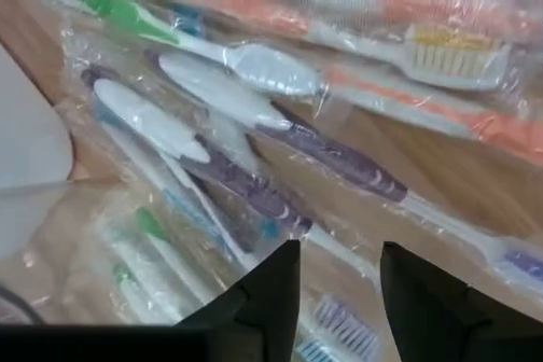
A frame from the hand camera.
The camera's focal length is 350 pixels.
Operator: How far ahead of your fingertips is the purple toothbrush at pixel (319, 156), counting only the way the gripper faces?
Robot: 1.6 inches
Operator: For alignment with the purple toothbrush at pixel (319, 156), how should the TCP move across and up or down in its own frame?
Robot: Left 0.2 inches, up 0.8 inches
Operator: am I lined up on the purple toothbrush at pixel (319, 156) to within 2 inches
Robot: Yes
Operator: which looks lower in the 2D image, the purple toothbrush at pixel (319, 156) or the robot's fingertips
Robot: The robot's fingertips
